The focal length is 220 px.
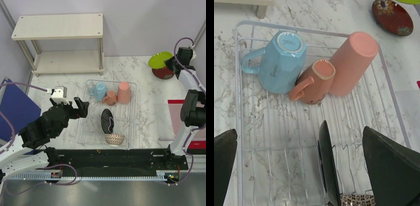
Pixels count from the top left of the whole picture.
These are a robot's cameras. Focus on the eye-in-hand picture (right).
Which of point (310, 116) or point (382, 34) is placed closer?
point (310, 116)

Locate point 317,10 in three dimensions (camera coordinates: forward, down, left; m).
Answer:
(0.637, -0.266, 0.000)

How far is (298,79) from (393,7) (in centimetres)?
52.7

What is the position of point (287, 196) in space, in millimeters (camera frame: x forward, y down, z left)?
(394, 172, 55)

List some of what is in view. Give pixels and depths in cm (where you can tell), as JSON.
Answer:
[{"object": "rack", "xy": [238, 84]}, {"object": "upright black plate", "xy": [326, 163], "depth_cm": 31.2}]

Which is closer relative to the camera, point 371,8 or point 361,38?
point 361,38

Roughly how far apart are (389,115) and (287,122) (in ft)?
0.889

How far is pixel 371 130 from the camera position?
13.7 centimetres

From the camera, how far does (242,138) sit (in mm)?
400

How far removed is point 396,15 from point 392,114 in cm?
38.1

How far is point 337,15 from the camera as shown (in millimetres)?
660

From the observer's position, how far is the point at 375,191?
126mm

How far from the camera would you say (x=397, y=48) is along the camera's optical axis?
0.700m

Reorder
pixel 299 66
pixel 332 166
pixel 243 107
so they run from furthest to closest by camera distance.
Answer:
pixel 243 107 → pixel 299 66 → pixel 332 166

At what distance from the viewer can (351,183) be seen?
1.484 ft

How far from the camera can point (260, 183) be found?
38.5 centimetres

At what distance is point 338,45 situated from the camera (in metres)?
0.609

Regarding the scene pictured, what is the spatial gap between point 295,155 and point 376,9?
55.0cm
